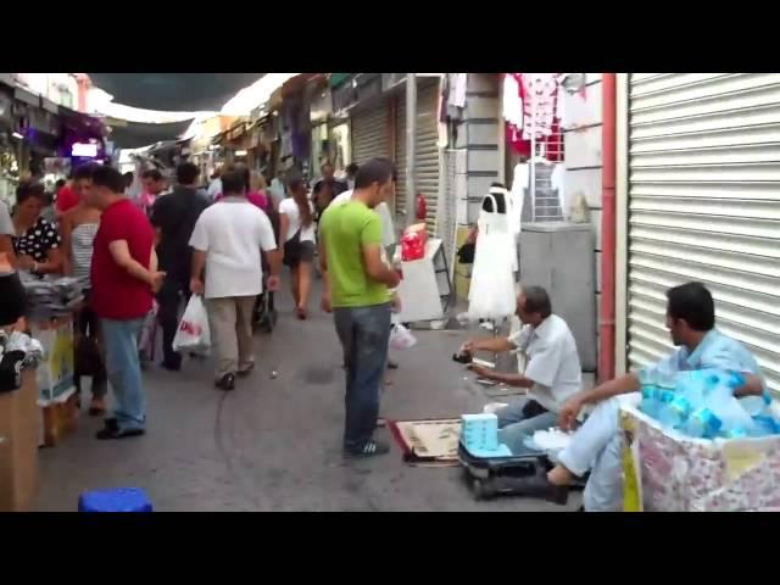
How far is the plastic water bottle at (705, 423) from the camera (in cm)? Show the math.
Endpoints: (684, 423), (722, 424)
Real span ~ 14.3 cm
Apparent span = sqrt((722 - 684)**2 + (424 - 423)**2) = 38 px
Focal length ~ 1020 px
Depth = focal length * real span / apparent span = 1020 * 14.3 / 38 = 383.8 cm
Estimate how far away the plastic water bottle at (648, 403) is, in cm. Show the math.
Endpoints: (650, 384), (646, 415)
Real span ~ 12.7 cm
Apparent span = sqrt((650 - 646)**2 + (415 - 384)**2) = 31 px
Depth = focal length * real span / apparent span = 1020 * 12.7 / 31 = 417.9 cm
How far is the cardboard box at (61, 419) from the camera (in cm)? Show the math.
Endpoints: (74, 393), (41, 446)
Real span ~ 41.5 cm
Apparent span = sqrt((74 - 41)**2 + (446 - 393)**2) = 62 px
Depth = focal length * real span / apparent span = 1020 * 41.5 / 62 = 682.7 cm
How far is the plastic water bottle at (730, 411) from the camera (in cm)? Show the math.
Endpoints: (723, 385), (723, 438)
Real span ~ 20.2 cm
Apparent span = 438 - 385 = 53 px
Depth = focal length * real span / apparent span = 1020 * 20.2 / 53 = 388.8 cm
